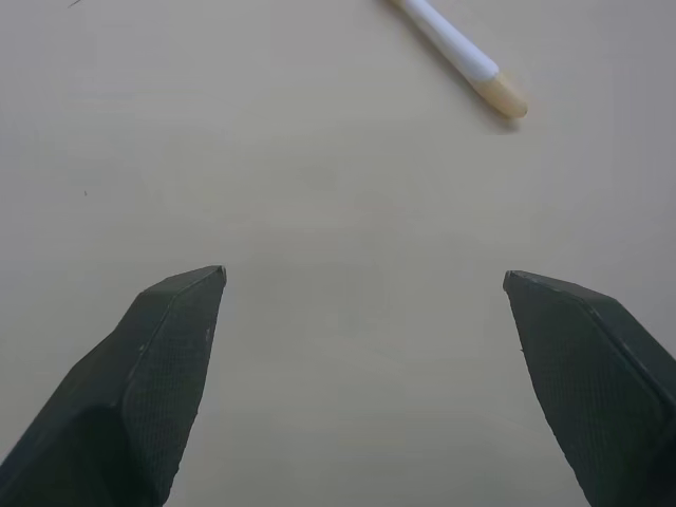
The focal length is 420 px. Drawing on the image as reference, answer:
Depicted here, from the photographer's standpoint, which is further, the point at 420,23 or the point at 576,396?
the point at 420,23

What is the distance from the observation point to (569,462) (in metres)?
0.072

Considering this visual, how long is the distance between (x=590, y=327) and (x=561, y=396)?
0.014 m

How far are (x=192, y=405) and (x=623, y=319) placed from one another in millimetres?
78

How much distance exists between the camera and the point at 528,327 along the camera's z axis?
90 mm

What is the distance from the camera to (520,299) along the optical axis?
0.093 m

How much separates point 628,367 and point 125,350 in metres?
0.075

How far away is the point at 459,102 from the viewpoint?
181 mm

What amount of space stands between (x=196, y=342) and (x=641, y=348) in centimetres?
7.7

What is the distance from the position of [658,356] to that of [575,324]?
0.014 meters

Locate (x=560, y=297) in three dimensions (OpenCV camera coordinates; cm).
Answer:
(4.3, 0.8, 7.9)

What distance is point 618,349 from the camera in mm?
64

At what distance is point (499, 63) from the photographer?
0.604ft

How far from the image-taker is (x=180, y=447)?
0.237 feet

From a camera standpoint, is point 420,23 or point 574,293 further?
point 420,23

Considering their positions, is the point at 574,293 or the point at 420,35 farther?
the point at 420,35

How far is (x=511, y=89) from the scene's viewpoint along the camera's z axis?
0.176 metres

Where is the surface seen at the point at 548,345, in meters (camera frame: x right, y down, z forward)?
(0.041, 0.018, 0.081)

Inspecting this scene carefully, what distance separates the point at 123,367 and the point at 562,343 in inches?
2.93

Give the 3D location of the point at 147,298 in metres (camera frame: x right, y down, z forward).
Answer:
(-0.034, 0.008, 0.074)

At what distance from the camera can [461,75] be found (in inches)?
7.30
